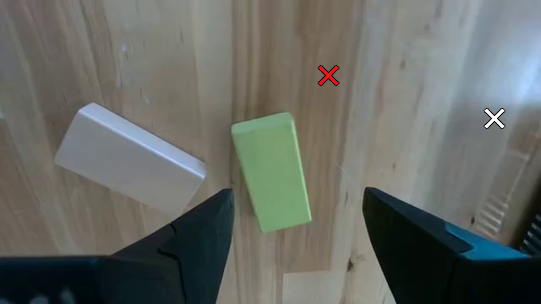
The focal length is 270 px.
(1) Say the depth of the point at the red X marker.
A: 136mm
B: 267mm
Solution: A
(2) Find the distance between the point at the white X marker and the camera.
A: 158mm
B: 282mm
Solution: A
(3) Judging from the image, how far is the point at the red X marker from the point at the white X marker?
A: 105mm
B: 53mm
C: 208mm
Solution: A
